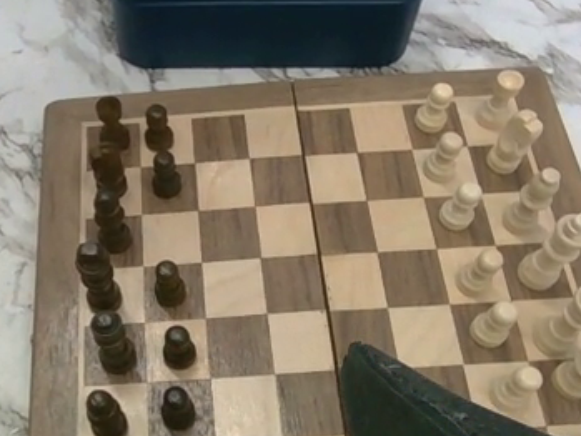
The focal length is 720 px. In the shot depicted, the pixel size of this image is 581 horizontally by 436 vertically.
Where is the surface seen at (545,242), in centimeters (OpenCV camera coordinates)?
(12.4, 1.3, 38.9)

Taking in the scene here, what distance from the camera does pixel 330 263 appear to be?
0.370 m

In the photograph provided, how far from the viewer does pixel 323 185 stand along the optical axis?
1.294 ft

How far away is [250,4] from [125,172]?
0.392 feet

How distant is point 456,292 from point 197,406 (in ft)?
0.454

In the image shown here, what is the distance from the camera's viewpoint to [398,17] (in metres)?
0.438

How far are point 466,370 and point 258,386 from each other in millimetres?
96

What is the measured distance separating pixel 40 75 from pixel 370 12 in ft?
0.673

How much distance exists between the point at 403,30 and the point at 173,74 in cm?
13.9

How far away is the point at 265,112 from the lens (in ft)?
1.366

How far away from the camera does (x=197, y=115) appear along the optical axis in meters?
0.412

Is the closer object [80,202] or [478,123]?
[80,202]

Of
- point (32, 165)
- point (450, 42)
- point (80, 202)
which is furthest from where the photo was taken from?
point (450, 42)

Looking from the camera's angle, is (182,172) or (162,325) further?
(182,172)

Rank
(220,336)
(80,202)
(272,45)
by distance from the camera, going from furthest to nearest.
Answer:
(272,45), (80,202), (220,336)

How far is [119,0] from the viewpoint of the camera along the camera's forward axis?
0.416m

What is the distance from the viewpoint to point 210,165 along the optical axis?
1.297 ft

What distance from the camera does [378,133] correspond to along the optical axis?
0.415 meters

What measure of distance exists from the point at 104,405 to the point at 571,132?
31.7 centimetres

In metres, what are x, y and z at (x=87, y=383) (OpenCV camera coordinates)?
(-0.095, 0.078, 0.326)

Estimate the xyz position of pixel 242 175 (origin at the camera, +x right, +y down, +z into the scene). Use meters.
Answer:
(-0.027, -0.023, 0.393)

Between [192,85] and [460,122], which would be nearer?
[460,122]

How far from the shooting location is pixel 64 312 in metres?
0.344
